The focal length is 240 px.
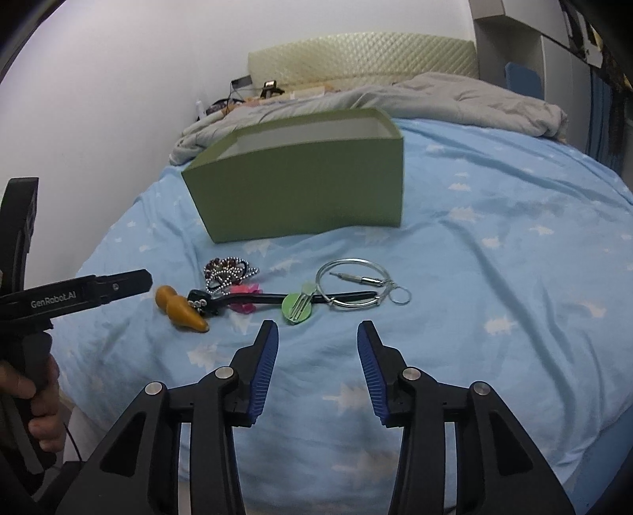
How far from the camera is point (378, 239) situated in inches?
9.69

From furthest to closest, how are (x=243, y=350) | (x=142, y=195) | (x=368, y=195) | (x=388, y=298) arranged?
1. (x=142, y=195)
2. (x=368, y=195)
3. (x=388, y=298)
4. (x=243, y=350)

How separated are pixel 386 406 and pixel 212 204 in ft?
0.862

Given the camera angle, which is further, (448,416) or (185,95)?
(185,95)

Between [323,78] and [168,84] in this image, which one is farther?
[323,78]

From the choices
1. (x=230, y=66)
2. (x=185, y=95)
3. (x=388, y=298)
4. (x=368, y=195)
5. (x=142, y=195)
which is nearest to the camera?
(x=388, y=298)

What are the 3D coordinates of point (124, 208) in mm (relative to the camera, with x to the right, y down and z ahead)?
(-949, -278, 915)

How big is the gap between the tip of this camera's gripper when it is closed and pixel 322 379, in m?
0.044

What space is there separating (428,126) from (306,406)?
0.698 metres

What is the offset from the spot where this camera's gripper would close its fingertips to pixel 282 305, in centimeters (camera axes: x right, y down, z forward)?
(-2.7, -0.4, 6.4)

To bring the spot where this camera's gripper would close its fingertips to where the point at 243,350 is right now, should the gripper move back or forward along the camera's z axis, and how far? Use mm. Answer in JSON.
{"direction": "back", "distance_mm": 41}

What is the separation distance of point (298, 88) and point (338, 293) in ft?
5.811

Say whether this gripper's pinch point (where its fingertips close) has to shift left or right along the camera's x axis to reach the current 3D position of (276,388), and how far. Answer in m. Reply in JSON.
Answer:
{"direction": "left", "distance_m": 0.026}

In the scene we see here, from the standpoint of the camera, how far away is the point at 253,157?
220 millimetres

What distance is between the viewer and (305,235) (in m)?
0.273

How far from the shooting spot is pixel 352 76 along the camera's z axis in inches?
51.96

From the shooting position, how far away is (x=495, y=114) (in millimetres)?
535

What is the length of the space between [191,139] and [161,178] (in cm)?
17.5

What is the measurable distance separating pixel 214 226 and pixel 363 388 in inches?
9.58

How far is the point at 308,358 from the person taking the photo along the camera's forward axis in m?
0.159

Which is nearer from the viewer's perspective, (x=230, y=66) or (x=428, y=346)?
(x=428, y=346)

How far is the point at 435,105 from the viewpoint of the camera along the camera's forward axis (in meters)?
0.566

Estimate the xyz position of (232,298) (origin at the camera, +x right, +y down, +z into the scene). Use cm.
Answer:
(-7.2, 2.9, 20.3)

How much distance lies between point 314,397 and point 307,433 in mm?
25

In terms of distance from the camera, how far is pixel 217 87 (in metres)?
1.469

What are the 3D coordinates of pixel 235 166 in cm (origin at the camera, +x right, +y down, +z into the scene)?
(-8.0, -10.0, 22.6)

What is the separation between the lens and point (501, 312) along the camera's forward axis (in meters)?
0.154
